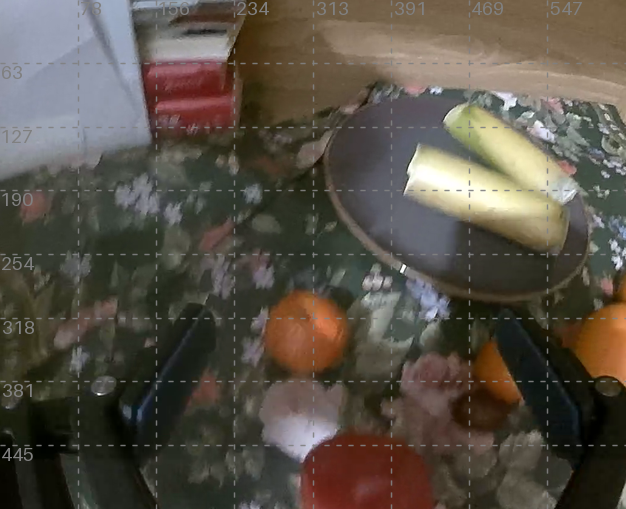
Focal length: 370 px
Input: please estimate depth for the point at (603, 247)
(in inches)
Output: approx. 8.7 inches
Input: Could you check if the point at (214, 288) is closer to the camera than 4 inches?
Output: no
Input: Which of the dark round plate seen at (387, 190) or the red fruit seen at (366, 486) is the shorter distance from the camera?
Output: the red fruit
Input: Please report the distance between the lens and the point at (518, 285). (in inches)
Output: approx. 7.4 inches
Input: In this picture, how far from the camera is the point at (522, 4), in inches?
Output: approx. 10.7 inches
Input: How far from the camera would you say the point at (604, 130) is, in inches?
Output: approx. 13.6 inches
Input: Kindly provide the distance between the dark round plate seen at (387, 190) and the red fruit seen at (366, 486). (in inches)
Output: approx. 7.1 inches
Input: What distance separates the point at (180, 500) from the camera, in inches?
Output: approx. 4.7 inches
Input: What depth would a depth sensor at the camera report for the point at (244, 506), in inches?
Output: approx. 4.9 inches
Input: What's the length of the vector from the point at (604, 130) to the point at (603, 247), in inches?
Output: approx. 9.5 inches
